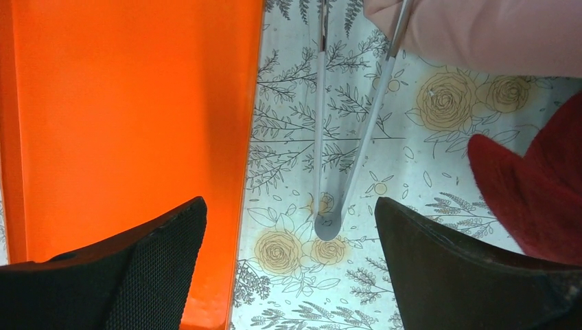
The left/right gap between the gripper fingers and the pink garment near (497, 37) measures 3.6 inches right.
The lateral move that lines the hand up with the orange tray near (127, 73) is 5.1 inches left.
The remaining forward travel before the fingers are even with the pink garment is 1.8 inches.
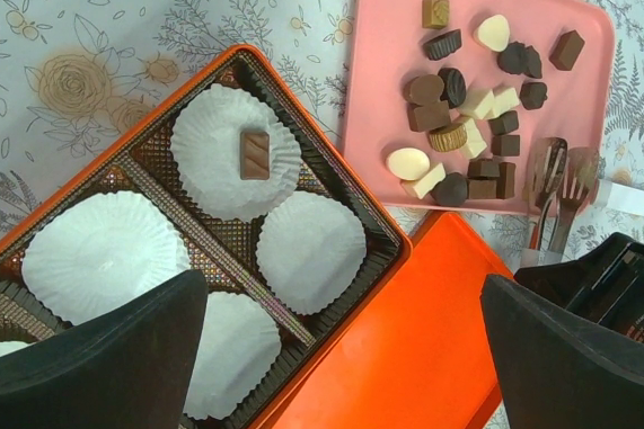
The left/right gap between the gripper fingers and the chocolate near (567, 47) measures 8.5 inches right.
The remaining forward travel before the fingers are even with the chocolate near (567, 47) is 14.3 inches.
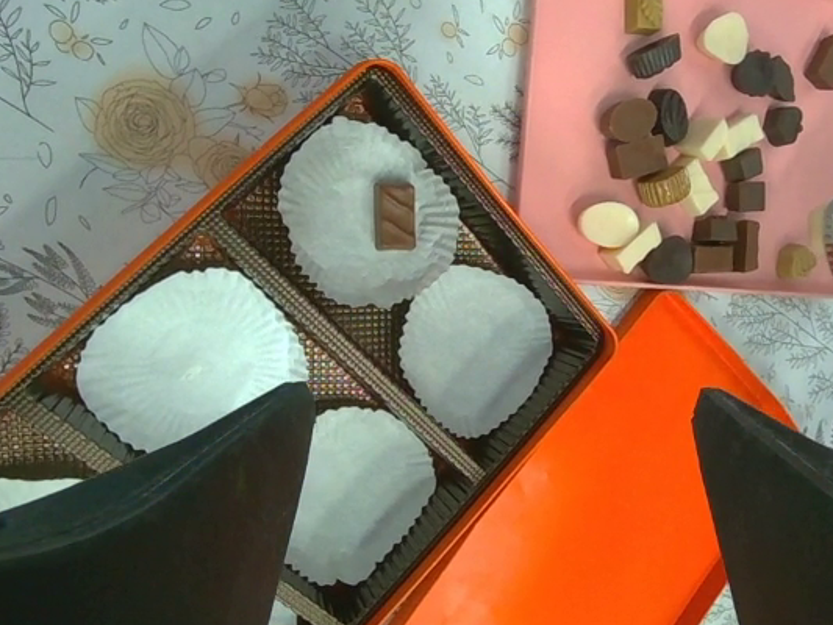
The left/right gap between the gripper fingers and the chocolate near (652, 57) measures 3.3 inches right.
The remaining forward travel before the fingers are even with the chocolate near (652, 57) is 11.8 inches.
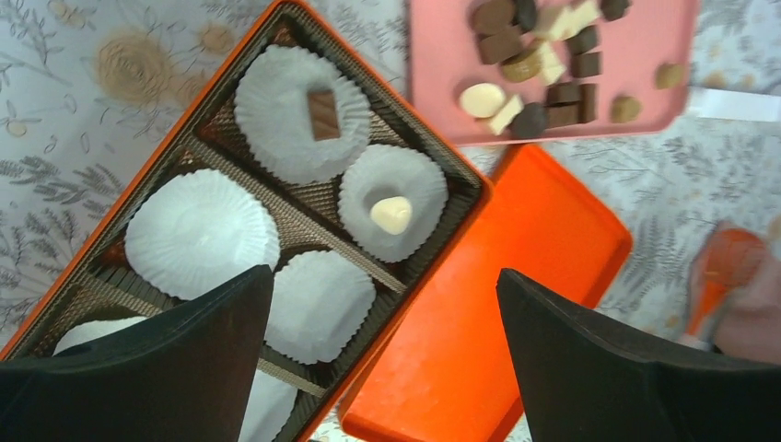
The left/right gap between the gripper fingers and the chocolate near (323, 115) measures 1.9 inches left.
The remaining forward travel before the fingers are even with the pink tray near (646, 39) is 12.2 inches.
